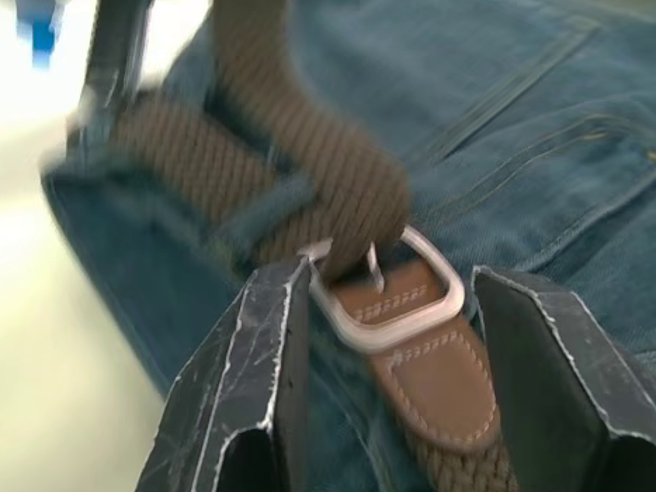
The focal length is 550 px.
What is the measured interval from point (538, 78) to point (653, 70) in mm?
54

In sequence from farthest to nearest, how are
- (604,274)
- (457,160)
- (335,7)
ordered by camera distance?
1. (335,7)
2. (457,160)
3. (604,274)

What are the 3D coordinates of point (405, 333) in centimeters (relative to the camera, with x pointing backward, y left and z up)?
(-14.4, -2.0, -2.3)

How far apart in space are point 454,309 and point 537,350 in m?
0.07

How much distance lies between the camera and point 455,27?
28.6 centimetres

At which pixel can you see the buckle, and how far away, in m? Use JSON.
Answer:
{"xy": [382, 291], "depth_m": 0.152}

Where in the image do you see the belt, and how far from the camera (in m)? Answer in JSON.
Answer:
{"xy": [319, 159], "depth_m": 0.152}

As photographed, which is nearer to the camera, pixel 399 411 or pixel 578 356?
pixel 578 356

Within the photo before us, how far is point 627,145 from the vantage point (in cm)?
21.4

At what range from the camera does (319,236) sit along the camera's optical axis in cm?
15.4

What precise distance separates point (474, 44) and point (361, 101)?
0.07 m

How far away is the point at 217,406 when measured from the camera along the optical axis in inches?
2.48

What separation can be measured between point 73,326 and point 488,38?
0.23 meters

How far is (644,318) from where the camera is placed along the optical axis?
16.8 cm

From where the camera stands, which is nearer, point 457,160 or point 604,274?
point 604,274

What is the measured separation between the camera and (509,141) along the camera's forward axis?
22.5cm

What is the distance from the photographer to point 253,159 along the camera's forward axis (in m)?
0.16

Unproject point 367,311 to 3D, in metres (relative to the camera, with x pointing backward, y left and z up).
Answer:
(-0.148, -0.011, -0.017)

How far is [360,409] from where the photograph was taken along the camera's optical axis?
0.14 metres
